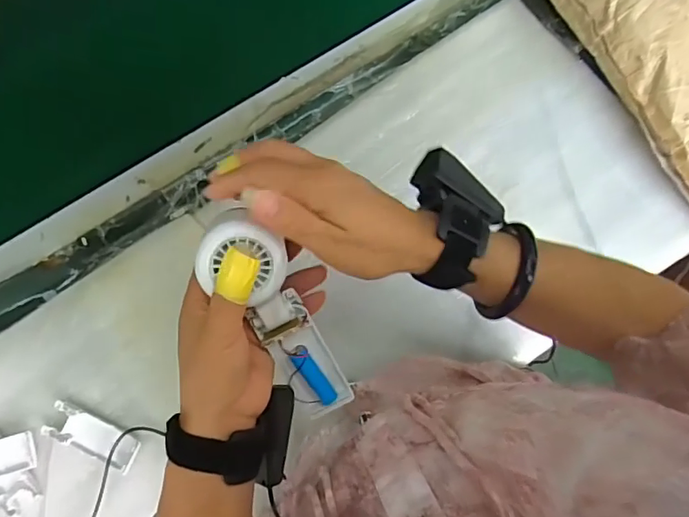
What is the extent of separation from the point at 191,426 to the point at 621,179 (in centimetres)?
54.3

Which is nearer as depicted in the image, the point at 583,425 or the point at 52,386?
the point at 583,425

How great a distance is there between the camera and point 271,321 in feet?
1.152

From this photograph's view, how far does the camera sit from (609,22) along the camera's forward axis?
1.887 ft

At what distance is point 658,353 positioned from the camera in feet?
1.006

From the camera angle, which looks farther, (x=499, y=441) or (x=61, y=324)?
(x=61, y=324)

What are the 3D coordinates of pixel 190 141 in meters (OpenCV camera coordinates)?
(-0.190, -0.145, 0.624)

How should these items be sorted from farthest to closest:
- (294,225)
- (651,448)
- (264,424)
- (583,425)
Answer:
(264,424) → (294,225) → (583,425) → (651,448)

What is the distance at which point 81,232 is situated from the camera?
1.954 feet

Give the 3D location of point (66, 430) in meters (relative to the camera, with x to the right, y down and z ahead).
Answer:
(-0.302, 0.187, 0.549)

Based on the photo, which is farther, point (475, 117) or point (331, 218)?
point (475, 117)

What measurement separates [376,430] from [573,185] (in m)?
0.421

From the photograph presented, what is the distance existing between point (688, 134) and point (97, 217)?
2.247 ft

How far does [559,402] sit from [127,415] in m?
0.473

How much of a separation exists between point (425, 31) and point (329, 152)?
200 mm

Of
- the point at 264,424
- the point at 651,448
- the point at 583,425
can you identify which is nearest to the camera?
the point at 651,448

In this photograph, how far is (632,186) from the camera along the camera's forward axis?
0.592m

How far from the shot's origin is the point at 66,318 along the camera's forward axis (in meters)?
0.571

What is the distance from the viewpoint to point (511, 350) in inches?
22.60

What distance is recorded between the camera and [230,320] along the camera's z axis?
1.017 feet

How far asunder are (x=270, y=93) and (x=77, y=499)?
511 millimetres

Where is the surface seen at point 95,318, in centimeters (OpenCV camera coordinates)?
(-28.3, 6.9, 57.3)

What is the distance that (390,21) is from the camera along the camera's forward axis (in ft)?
2.106
